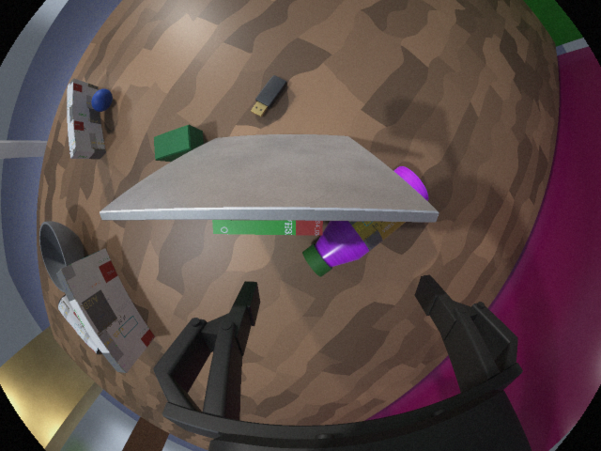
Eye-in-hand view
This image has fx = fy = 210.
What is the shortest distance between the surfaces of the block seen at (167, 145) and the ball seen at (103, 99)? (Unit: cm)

13.1 centimetres

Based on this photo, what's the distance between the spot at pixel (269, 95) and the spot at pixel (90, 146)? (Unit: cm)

24.0 centimetres

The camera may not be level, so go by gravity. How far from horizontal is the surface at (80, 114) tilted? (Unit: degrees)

90 degrees

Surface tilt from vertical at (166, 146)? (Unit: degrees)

90 degrees

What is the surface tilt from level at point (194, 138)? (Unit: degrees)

89 degrees

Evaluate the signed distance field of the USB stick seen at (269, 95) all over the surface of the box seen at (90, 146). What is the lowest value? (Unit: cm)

21.7 centimetres

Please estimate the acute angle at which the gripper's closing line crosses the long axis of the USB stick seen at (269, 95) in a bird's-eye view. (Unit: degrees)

57 degrees

